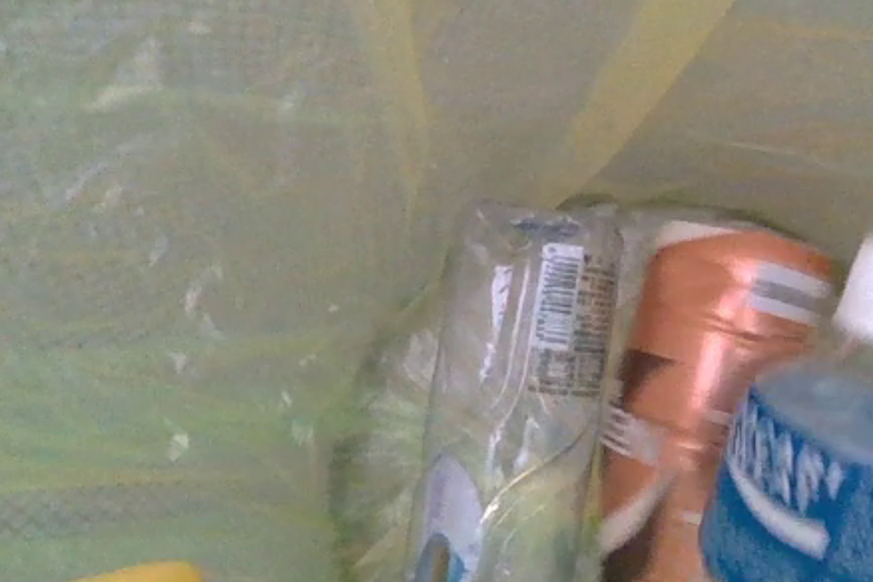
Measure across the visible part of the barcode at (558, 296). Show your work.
Real span ≈ 3.3 cm
Edge pixels: (551, 350), (565, 245)
Span in the image = sqrt((565 - 551)^2 + (350 - 245)^2) = 106 px
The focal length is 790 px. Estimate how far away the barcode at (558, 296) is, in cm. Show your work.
Depth = focal length * real span / span in the image = 790 * 3.3 / 106 = 24.6 cm
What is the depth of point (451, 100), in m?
0.176
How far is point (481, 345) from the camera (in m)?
0.249
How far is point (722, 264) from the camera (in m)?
0.218
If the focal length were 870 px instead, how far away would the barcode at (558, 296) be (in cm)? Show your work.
Depth = focal length * real span / span in the image = 870 * 3.3 / 106 = 27.1 cm
